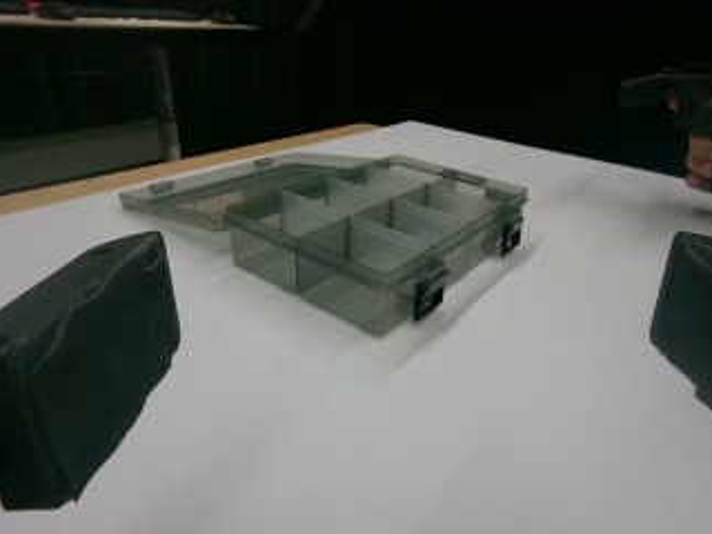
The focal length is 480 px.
1. What's the camera's distance to point 668,85? (Unit: inches)
16.5
2. What's the camera's distance to point 428,305? (Unit: inches)
11.0
3. What's the camera's distance to point 32,83? (Unit: inches)
57.7
4. What's the camera's distance to point 599,350? (Unit: inches)
10.4
